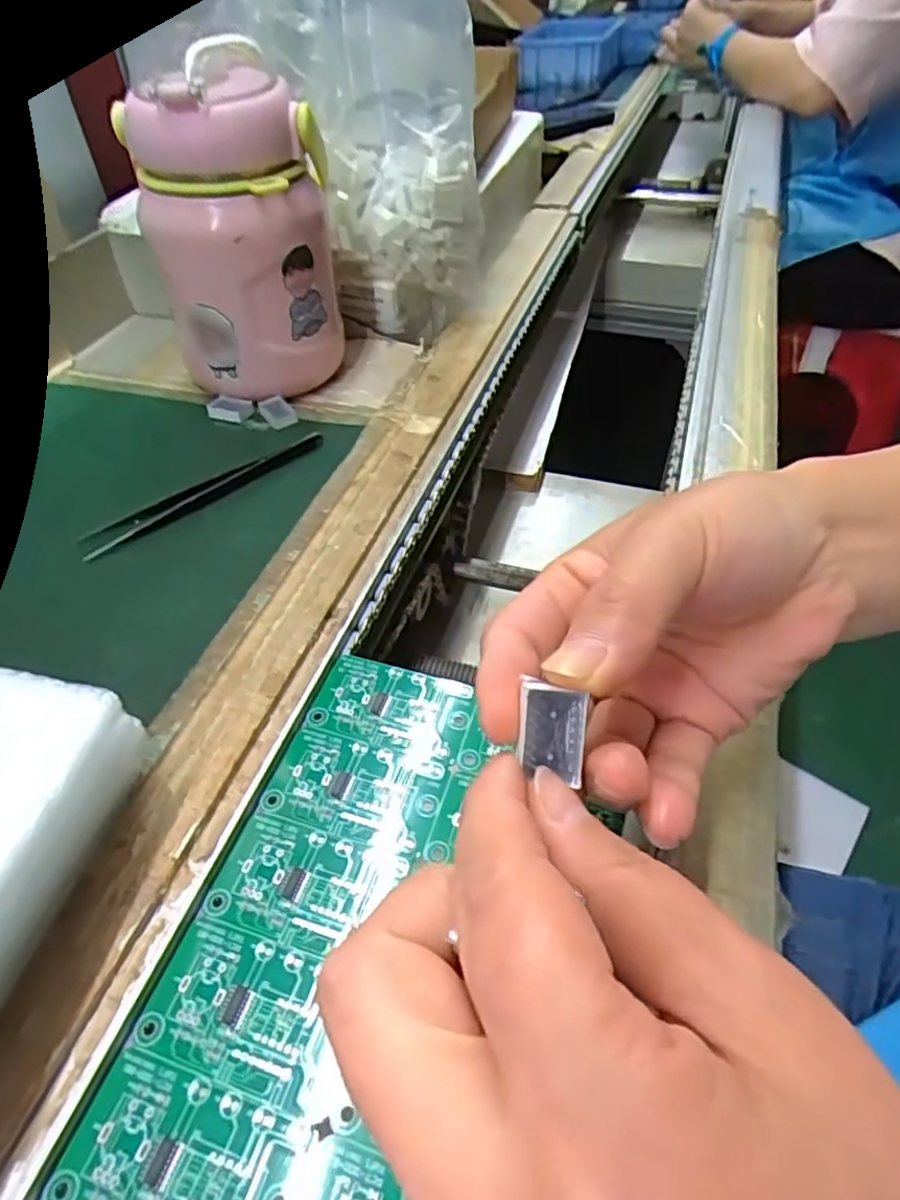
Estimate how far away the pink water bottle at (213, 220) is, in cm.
36.9
